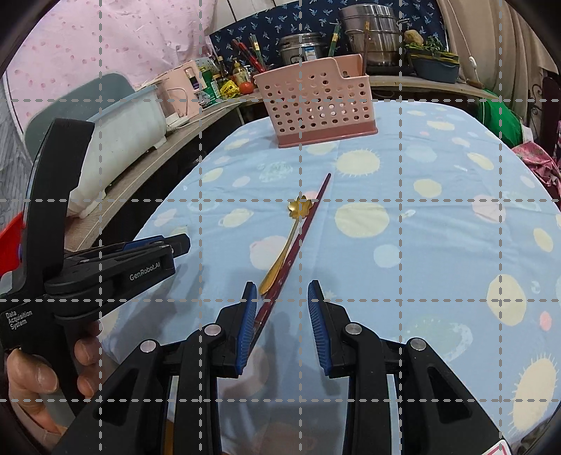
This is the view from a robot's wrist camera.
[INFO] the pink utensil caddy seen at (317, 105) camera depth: 307 millimeters
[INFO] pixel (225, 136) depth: 788 millimeters
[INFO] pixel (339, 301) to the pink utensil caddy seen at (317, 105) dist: 304 millimeters
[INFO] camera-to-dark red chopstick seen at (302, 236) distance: 209 millimeters
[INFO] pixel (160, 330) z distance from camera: 177 millimeters
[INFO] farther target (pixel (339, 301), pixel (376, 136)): pixel (376, 136)
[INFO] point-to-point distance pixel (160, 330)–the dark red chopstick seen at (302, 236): 172 millimeters
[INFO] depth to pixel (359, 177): 249 millimeters
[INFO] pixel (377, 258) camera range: 168 millimeters
